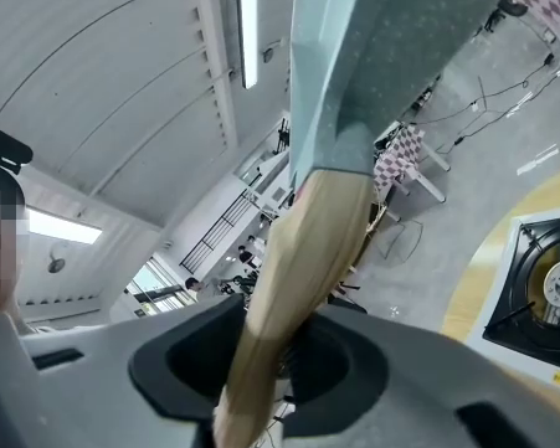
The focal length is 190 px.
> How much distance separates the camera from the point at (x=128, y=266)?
Roughly 2.595 m from the viewpoint.
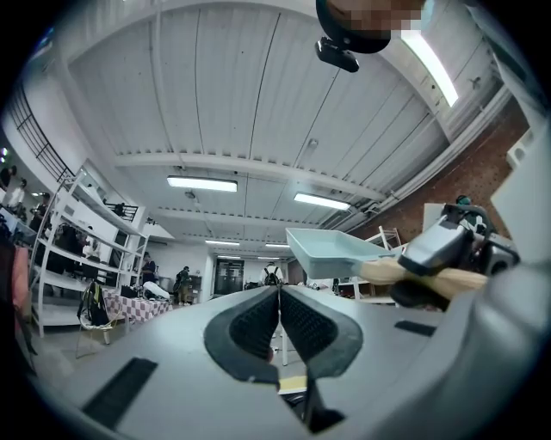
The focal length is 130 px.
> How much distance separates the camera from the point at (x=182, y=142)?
Roughly 1.506 m from the viewpoint.
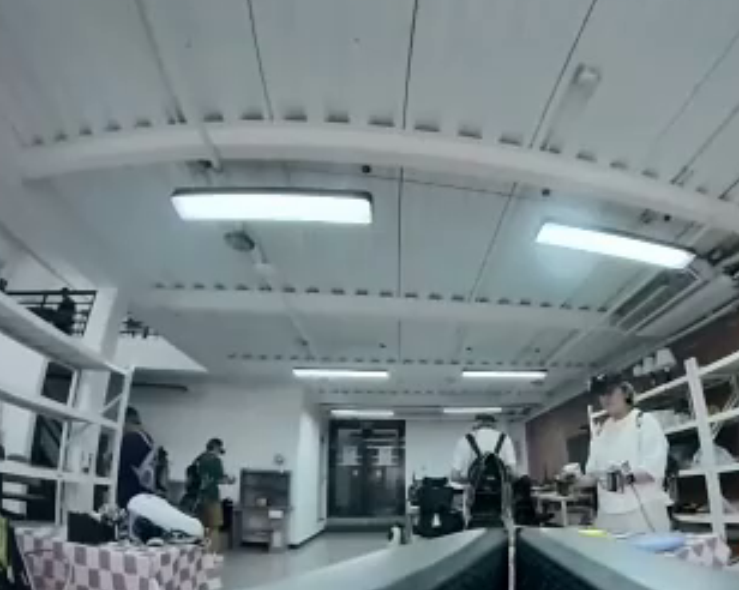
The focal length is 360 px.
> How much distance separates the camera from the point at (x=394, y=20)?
Roughly 1.534 m from the viewpoint.
